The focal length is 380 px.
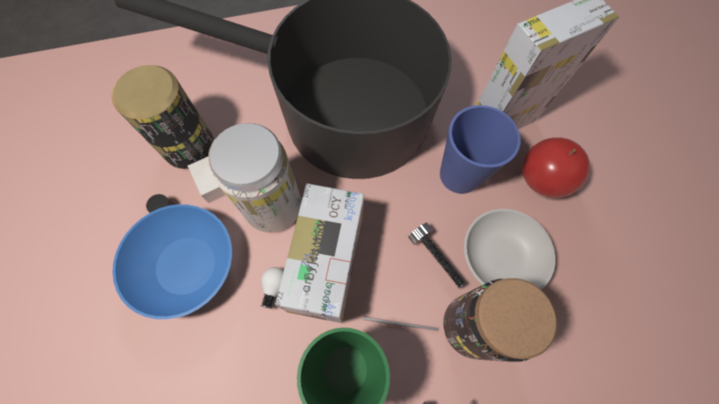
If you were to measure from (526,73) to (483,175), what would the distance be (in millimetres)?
108

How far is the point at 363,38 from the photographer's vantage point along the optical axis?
52.1 cm

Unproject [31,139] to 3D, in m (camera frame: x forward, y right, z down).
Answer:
(0.502, -0.428, -0.081)

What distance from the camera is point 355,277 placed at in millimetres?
445

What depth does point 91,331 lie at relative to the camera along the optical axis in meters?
0.419

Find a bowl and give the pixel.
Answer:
[509,248]

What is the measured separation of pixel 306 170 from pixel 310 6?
0.194 meters

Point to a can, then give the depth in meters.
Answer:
(163, 115), 0.387 meters

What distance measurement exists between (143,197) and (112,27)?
1.212m

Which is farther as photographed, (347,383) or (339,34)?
(339,34)

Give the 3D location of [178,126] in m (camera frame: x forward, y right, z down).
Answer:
(0.413, -0.194, -0.081)

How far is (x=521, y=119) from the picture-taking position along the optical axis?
491mm

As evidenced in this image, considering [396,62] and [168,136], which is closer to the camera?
[168,136]

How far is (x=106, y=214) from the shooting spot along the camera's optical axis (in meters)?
0.467

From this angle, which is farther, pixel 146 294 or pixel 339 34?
pixel 339 34

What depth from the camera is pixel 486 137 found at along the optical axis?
1.481 ft

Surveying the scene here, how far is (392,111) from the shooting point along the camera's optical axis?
1.719 feet

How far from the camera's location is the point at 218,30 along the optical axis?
1.373 feet

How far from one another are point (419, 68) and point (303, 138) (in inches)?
7.58

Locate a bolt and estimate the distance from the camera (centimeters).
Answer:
[432, 248], 44.0 centimeters
